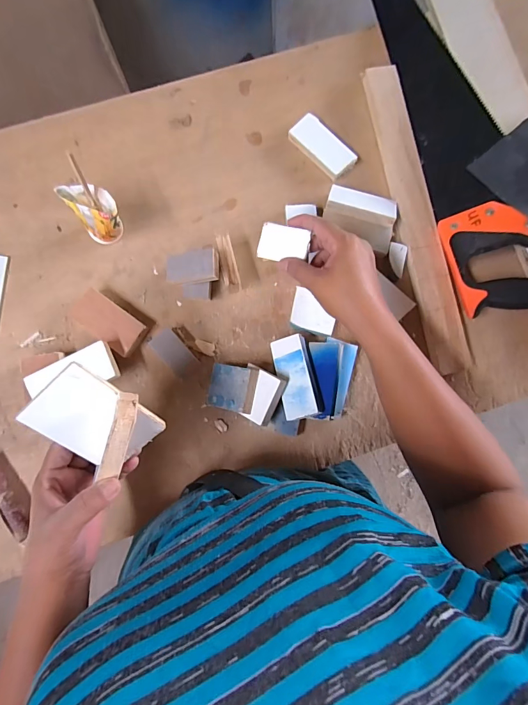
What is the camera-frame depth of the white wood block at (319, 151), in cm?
47.5
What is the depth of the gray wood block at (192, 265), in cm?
43.1
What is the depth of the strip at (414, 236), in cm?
46.7
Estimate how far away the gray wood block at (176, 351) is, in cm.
44.7
